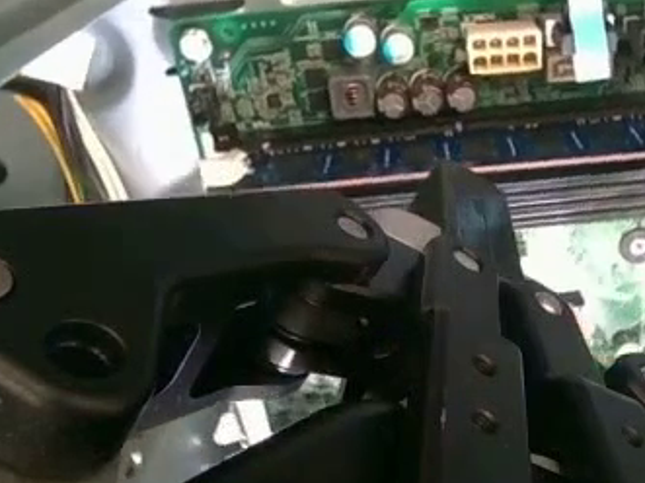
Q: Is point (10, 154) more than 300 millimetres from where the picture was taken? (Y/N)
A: N
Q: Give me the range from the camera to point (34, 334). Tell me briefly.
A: Its depth is about 71 millimetres.
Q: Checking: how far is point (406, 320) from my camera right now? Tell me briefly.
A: Estimated at 104 millimetres.
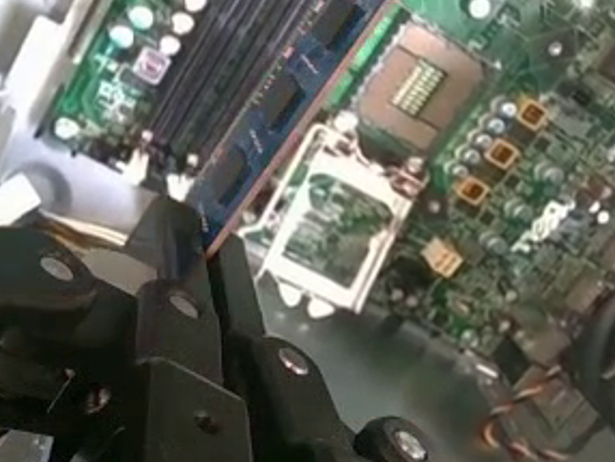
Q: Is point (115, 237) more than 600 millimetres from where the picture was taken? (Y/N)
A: N
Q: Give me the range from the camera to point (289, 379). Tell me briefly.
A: Its depth is about 116 millimetres.
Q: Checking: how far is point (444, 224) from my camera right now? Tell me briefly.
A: Estimated at 372 millimetres.
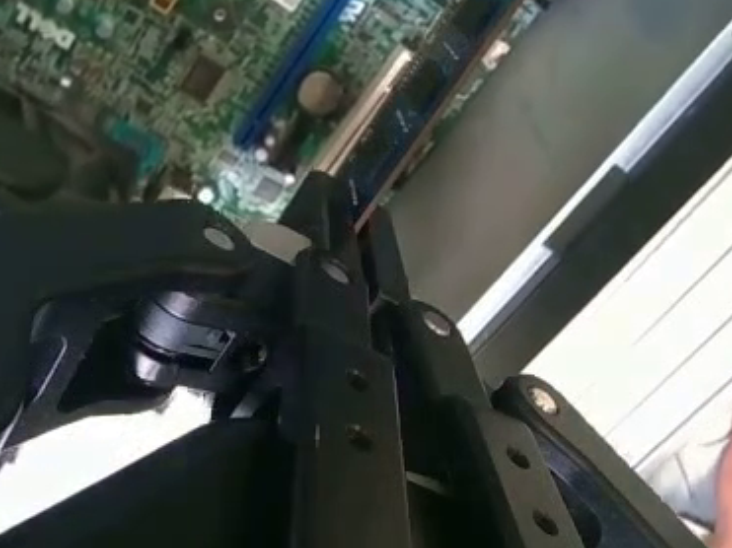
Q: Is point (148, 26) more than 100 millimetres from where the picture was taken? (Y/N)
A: Y
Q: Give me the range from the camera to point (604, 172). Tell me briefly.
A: Its depth is about 232 millimetres.
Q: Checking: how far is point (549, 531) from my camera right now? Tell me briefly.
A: Estimated at 83 millimetres.
